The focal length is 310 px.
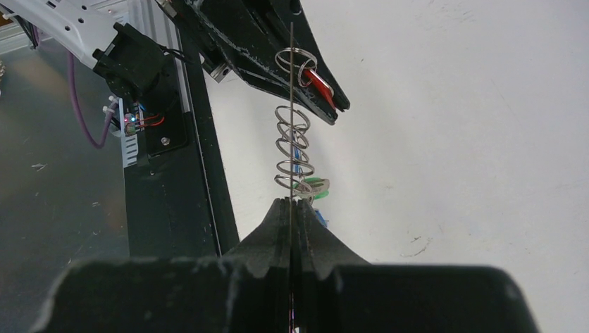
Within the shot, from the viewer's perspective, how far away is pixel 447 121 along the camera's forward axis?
46.0 cm

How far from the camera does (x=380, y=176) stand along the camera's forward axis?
44.2cm

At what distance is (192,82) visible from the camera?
54.6 centimetres

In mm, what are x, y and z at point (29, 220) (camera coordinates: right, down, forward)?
(-428, 87, 487)

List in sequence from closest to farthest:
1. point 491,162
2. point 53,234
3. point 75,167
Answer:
1. point 491,162
2. point 53,234
3. point 75,167

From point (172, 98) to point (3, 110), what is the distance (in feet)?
1.133

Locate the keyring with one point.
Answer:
(308, 65)

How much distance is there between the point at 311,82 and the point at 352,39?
1.272ft

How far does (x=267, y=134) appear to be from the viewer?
0.488 metres

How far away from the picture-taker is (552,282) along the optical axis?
0.367 meters

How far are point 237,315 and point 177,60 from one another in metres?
0.616

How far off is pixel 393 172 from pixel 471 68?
224 millimetres

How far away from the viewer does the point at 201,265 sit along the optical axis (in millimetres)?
33

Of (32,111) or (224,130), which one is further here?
(32,111)

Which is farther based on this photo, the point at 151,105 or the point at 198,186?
the point at 151,105

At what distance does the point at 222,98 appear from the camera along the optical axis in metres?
0.524

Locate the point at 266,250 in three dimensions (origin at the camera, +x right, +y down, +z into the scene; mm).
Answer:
(-8, 23, 82)

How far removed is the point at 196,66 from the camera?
0.558 metres
